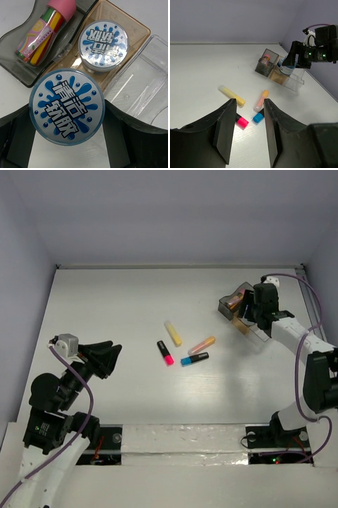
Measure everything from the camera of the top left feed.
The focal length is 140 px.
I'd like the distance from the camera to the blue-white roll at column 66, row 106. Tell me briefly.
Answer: It's 4.4 inches away.
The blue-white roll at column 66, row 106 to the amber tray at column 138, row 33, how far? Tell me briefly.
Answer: Close to 5.4 inches.
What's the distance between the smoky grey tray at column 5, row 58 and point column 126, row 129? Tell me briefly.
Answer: It's about 7.8 inches.
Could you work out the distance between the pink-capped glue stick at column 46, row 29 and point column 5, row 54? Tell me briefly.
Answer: Somewhere around 2.8 inches.
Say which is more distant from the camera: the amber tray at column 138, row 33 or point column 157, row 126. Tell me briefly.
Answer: Farther: point column 157, row 126
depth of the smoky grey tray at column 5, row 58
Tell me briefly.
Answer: Estimated at 7.8 inches.
